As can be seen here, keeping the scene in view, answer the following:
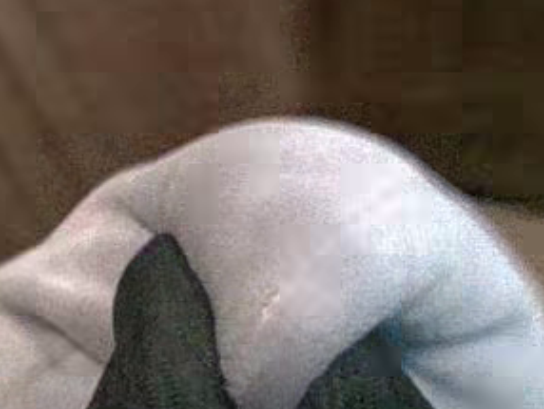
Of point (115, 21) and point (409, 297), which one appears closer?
point (409, 297)

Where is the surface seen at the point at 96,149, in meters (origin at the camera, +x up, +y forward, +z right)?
(0.035, 0.480, -0.112)

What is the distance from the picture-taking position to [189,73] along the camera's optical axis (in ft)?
1.613

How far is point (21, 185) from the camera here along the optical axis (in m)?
0.460

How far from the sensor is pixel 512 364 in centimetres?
8.9

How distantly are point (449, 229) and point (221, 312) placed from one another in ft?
0.083

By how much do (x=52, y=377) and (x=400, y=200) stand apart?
62 millimetres

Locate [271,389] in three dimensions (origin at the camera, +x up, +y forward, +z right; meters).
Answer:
(-0.016, 0.068, 0.000)

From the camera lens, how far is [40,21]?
1.463ft

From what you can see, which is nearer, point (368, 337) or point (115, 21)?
point (368, 337)

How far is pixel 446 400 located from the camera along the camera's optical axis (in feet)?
0.285

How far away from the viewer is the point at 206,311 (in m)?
0.075

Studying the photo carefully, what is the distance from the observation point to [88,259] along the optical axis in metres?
0.116

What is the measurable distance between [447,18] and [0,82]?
0.273m

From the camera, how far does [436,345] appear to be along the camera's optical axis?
0.085 meters

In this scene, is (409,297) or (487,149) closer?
(409,297)

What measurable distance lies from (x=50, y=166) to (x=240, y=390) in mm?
423

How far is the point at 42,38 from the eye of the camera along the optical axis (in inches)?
17.63

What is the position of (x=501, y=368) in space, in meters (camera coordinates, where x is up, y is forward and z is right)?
(-0.018, 0.088, 0.025)
